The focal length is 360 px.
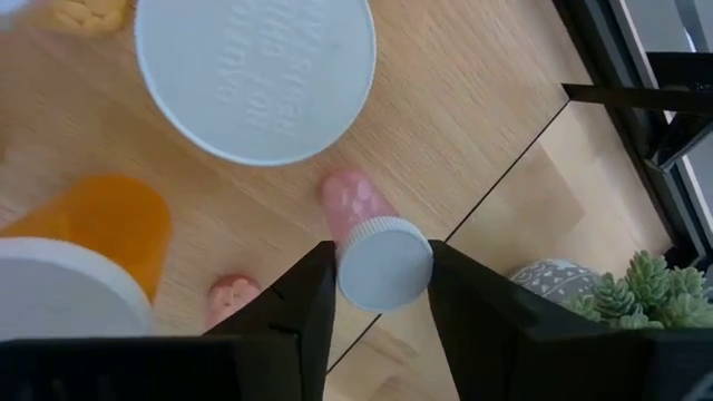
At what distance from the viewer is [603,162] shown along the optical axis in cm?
26.0

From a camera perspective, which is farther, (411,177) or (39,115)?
(411,177)

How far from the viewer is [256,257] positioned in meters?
0.151

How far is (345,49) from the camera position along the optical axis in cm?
7.1

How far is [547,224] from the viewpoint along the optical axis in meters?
0.262

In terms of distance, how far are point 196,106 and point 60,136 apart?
0.273 feet

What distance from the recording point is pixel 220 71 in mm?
66

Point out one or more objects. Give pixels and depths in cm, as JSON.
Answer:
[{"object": "small pink white-capped bottle", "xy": [377, 251], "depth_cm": 9.4}]

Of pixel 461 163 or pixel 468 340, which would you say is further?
pixel 461 163

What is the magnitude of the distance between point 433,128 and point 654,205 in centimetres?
25.4

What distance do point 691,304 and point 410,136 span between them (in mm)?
169

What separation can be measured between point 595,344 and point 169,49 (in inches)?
3.09

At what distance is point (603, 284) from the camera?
0.193 m

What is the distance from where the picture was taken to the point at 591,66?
225mm

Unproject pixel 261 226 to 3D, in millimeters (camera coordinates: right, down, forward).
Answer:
(-40, 11, 148)

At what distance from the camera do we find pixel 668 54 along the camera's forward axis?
24.3cm

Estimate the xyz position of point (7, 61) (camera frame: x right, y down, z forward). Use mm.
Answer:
(-104, -41, 106)

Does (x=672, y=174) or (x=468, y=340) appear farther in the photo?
(x=672, y=174)
